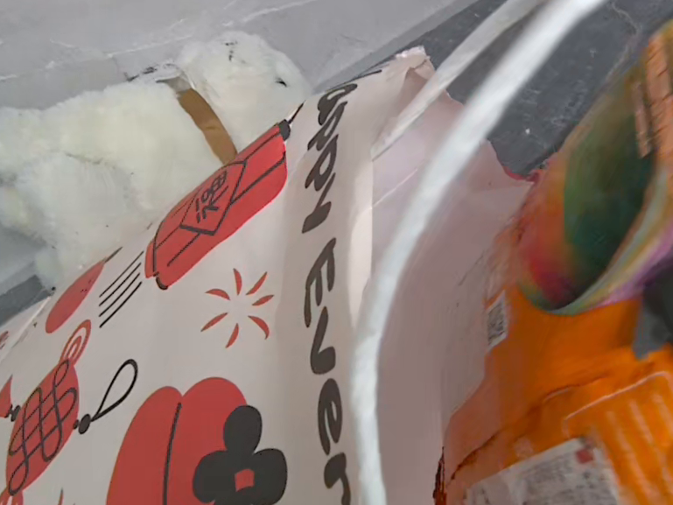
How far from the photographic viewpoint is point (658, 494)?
96mm

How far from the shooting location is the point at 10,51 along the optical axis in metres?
0.414

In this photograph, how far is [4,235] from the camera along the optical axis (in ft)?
1.545

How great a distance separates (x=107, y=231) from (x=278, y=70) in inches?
6.83

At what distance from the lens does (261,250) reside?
6.62 inches

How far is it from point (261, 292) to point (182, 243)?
0.160 feet

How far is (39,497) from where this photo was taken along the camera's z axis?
18.4 centimetres

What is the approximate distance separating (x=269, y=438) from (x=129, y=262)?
4.29 inches

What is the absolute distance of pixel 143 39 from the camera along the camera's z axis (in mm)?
458

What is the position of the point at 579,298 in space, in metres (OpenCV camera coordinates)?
(0.048, 0.008, 0.113)

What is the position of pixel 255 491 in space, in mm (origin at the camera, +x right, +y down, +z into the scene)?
(-17, 48, 126)

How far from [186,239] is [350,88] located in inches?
2.75

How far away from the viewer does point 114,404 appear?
179 millimetres

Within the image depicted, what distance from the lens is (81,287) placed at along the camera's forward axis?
234 mm

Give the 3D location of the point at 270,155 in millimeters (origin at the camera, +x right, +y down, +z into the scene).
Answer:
(-20, -29, 187)

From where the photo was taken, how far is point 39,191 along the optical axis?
34.7cm
